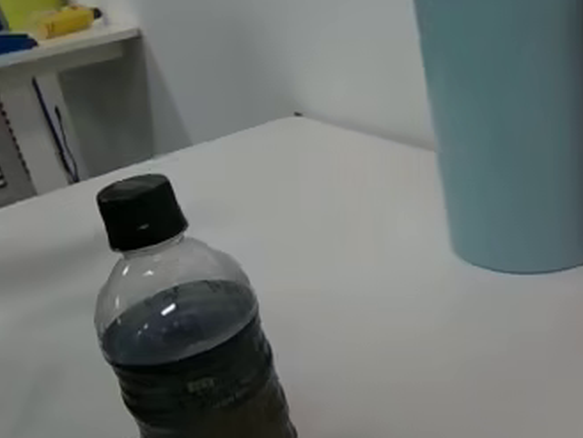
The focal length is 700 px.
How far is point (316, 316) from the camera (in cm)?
53.4
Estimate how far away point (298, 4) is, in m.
0.995
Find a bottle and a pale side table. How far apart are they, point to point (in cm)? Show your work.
Bottle: at (199, 376), depth ≈ 28.5 cm
Pale side table: at (54, 55), depth ≈ 157.7 cm
Difference across the image ≈ 88.4 cm
Depth difference = 157.7 - 28.5 = 129.2 cm
Total distance = sqrt(difference across the image^2 + depth difference^2) = sqrt(88.4^2 + 129.2^2) = 156.5 cm
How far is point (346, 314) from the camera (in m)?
0.531
